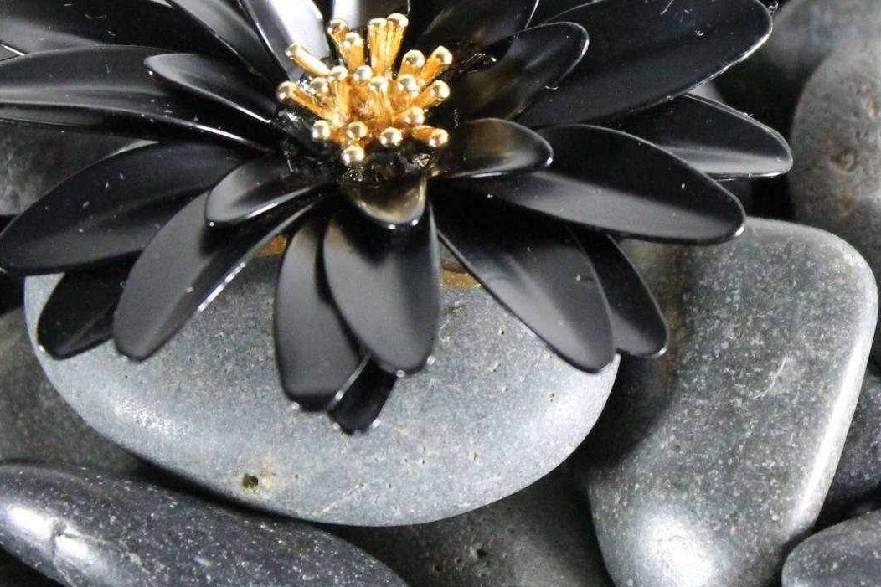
Prompt: Please tell me the depth of the black petal @ (97,95) as seen from the camera. Give it in cm. Tell me briefly.
Response: About 17.5 centimetres from the camera.

Prompt: Tell me how far into the scene the gold stamen cluster sits, measured from the camera. Give it in cm. Tell me briefly.
Response: Approximately 18.1 centimetres.

Prompt: How far away does pixel (311,19) sit from the point where this was shot? Give it in cm. Tell me briefly.
Response: Depth: 18.7 centimetres.

